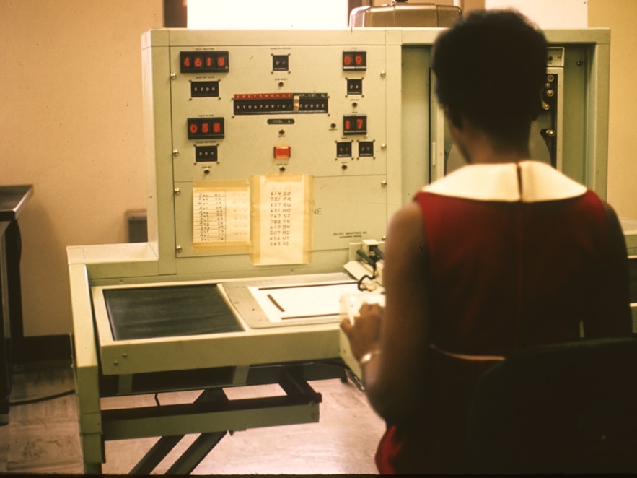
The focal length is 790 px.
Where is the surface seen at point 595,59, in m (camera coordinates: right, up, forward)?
(0.80, 0.52, 2.27)

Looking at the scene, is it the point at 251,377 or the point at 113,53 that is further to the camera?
the point at 113,53

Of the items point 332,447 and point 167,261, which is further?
point 332,447

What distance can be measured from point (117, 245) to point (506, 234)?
153 cm

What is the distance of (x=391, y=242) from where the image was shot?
1020mm

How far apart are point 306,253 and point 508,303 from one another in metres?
1.16

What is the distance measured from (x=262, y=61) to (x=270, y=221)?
1.37 feet

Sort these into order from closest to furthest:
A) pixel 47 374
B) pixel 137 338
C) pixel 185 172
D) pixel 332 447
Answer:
1. pixel 137 338
2. pixel 185 172
3. pixel 332 447
4. pixel 47 374

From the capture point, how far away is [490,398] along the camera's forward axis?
100 cm

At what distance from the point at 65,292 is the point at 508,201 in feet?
11.5

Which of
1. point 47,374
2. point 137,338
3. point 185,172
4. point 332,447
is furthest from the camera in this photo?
point 47,374

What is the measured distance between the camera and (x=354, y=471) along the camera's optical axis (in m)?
2.90

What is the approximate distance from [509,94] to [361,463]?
2206 mm

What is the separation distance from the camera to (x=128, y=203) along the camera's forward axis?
4153 mm

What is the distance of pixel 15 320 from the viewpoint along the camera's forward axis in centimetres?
392

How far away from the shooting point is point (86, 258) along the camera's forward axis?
2.08m

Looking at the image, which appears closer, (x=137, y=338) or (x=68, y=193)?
(x=137, y=338)

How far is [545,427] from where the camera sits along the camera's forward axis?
102cm

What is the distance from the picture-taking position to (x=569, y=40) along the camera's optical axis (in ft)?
7.37

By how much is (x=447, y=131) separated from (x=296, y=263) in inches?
22.4

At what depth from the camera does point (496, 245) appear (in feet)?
3.28

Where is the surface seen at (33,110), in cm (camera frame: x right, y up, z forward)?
(-144, 65, 400)

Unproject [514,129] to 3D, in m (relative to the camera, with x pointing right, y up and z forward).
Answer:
(0.26, 0.15, 1.05)
